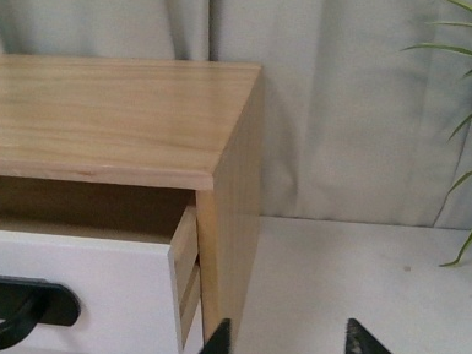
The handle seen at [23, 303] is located 197 mm from the end effector's fingertips.
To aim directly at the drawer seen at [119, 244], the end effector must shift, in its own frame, down.
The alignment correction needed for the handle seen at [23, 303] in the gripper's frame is 121 mm to the left and 96 mm down.
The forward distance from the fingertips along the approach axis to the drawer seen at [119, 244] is 133 mm.
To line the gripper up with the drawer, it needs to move 69 mm to the left.
